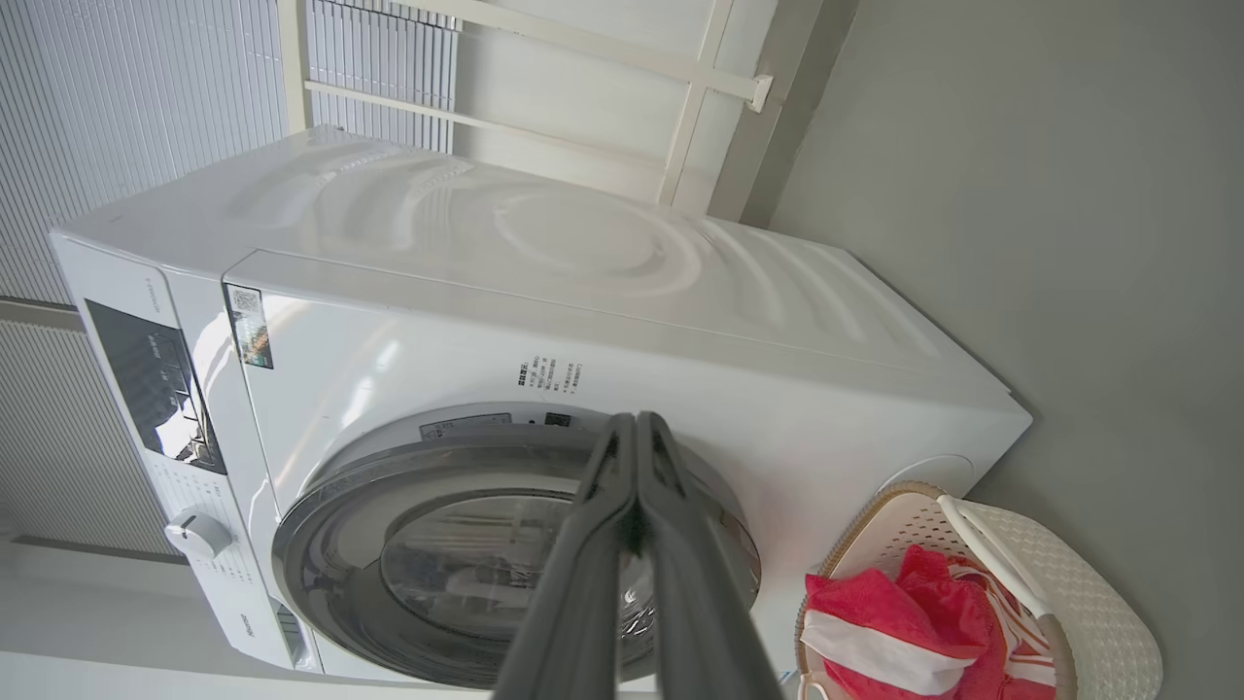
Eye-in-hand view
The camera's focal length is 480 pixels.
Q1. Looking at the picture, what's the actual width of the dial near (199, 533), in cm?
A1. around 5.5 cm

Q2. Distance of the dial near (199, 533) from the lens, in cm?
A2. around 44.0 cm

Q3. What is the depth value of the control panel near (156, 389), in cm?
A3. around 36.7 cm

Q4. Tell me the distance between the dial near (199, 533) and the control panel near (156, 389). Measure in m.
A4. around 0.166 m

